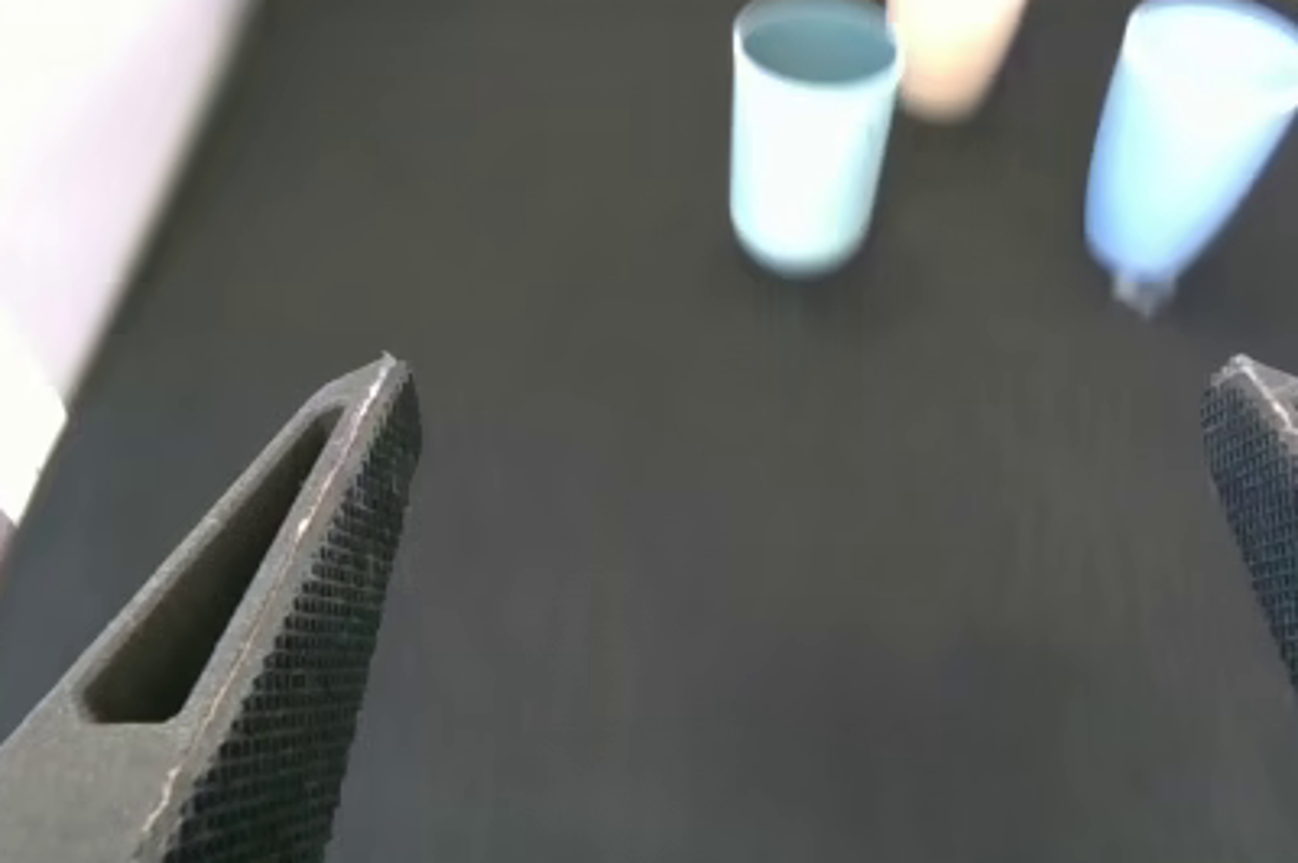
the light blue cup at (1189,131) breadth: 7 cm.
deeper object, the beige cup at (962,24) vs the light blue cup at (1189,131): The beige cup.
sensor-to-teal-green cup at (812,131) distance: 44 cm.
